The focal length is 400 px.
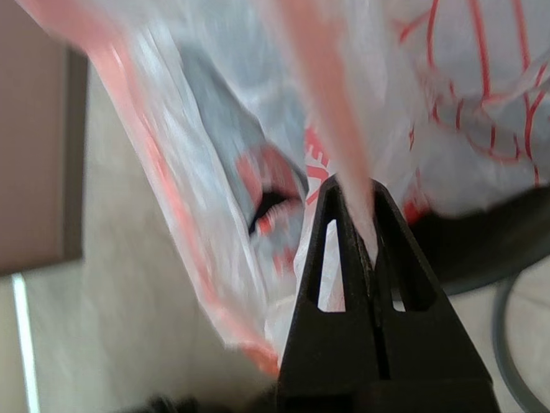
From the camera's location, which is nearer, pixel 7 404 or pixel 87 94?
pixel 87 94

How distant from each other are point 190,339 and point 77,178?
372mm

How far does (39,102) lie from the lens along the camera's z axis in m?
0.700

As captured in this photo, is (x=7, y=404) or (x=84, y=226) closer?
(x=84, y=226)

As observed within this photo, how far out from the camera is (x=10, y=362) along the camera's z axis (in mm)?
1012

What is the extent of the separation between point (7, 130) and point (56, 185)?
120 mm

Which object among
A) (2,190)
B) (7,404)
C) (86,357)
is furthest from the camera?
(7,404)

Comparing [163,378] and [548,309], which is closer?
[548,309]

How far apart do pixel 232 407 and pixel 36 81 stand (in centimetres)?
61.4

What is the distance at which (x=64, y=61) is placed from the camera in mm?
718

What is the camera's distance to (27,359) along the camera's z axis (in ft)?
3.221

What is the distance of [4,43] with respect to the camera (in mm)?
641

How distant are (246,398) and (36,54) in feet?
2.102

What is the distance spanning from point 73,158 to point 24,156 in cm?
8.2

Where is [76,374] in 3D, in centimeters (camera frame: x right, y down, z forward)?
(-41.4, 35.2, 87.8)

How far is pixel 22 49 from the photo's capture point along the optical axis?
2.172ft

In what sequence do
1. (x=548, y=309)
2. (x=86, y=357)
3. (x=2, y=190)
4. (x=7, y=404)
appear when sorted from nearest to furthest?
(x=548, y=309)
(x=2, y=190)
(x=86, y=357)
(x=7, y=404)

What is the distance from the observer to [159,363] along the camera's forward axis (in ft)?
2.369

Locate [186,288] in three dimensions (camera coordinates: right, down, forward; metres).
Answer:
(-0.143, 0.134, 0.667)

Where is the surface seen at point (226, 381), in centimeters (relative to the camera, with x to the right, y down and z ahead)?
(-7.4, 27.4, 63.1)

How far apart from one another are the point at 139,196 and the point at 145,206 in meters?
0.020

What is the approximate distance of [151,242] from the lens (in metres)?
0.698

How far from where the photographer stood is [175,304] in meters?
0.683
